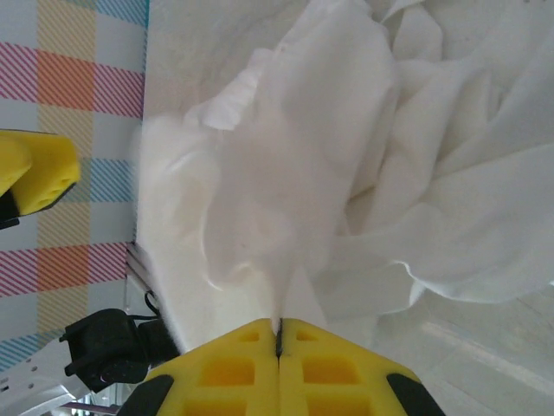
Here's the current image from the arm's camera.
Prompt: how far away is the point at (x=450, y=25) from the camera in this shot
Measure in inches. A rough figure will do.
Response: 8 inches

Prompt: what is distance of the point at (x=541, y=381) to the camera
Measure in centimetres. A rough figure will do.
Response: 17 centimetres

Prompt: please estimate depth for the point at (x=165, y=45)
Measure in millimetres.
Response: 544 millimetres

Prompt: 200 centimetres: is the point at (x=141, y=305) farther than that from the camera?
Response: nope

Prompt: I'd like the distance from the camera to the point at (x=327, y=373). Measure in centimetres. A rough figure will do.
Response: 7 centimetres

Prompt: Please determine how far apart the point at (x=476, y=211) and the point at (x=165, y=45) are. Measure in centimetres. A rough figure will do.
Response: 53 centimetres

